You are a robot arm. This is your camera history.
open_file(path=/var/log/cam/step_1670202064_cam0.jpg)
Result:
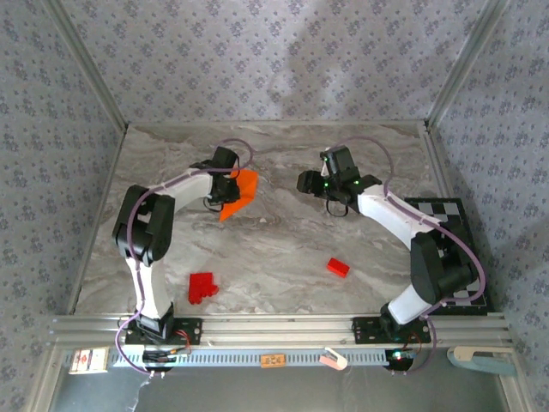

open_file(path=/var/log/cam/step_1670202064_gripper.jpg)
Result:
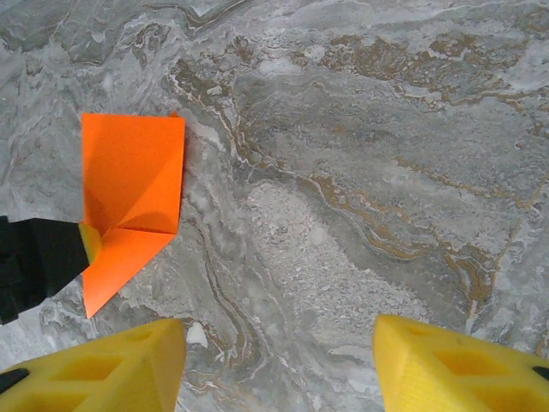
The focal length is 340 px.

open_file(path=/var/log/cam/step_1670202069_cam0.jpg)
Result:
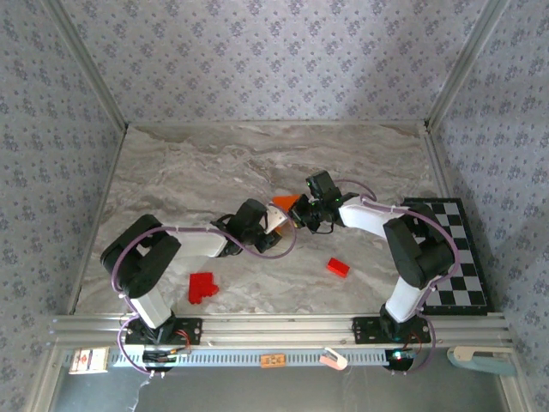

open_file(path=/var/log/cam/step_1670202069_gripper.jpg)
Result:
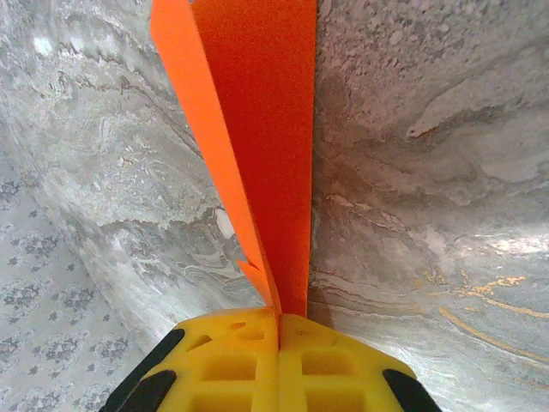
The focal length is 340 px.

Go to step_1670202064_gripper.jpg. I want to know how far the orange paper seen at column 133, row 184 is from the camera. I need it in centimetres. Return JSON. {"result_cm": 29.7}
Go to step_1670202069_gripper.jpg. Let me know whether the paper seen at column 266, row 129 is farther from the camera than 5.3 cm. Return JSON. {"result": true}
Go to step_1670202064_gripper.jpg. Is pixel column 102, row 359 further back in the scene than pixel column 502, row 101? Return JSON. {"result": false}
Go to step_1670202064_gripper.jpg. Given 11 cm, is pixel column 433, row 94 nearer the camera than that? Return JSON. {"result": false}
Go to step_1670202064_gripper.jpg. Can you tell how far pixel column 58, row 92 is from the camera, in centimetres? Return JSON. {"result_cm": 41.7}
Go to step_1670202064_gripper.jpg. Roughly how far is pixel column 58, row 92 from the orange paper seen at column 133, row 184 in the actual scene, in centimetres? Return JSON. {"result_cm": 22.6}
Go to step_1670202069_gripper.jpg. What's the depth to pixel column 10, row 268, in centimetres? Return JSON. {"result_cm": 55.8}
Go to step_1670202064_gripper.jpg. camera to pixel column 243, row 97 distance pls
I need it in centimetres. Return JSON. {"result_cm": 27.5}
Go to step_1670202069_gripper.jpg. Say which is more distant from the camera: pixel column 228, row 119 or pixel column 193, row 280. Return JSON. {"result": "pixel column 193, row 280"}
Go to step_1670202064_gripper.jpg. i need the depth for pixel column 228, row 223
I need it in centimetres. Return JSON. {"result_cm": 26.4}
